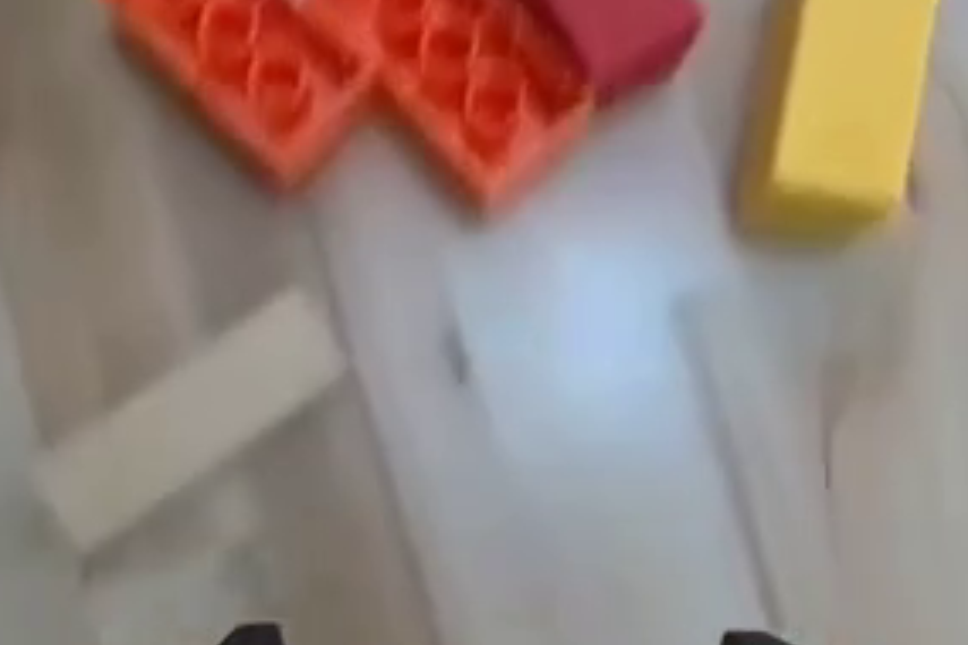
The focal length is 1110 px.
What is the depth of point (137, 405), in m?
0.254
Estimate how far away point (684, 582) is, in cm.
26.8
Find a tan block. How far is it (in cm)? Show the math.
Position in the image: (185, 419)
Endpoints: (52, 515), (328, 328)
Apparent size = sqrt((328 - 52)^2 + (515 - 328)^2) = 333 px
True size ≈ 7.6 cm
Depth = focal length * true size / apparent size = 1110 * 7.6 / 333 = 25.3 cm
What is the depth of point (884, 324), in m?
0.269
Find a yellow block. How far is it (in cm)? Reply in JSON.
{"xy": [847, 72], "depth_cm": 24.1}
